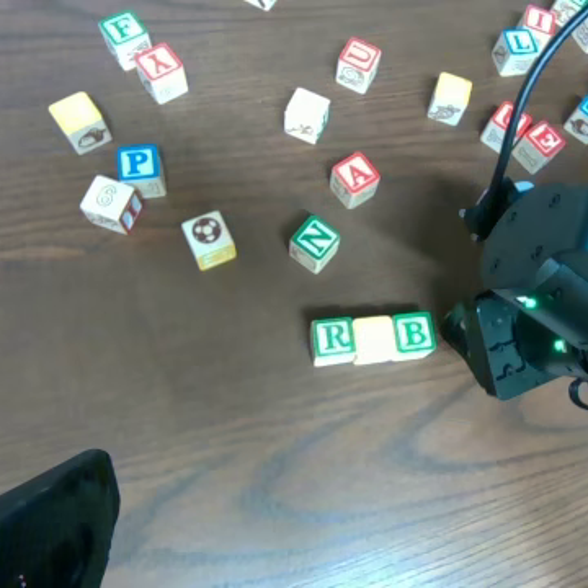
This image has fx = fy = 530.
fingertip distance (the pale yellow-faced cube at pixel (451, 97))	442 millimetres
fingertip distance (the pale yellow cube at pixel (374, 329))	291 millimetres
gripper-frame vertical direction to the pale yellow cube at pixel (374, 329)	down
